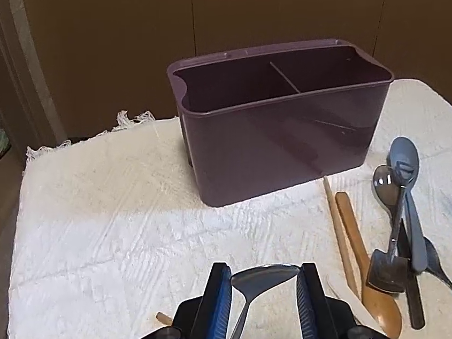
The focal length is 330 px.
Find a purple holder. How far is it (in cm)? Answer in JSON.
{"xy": [274, 117], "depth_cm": 24.3}
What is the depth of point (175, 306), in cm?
23.3
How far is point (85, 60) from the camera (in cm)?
78.5
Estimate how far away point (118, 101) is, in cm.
89.4
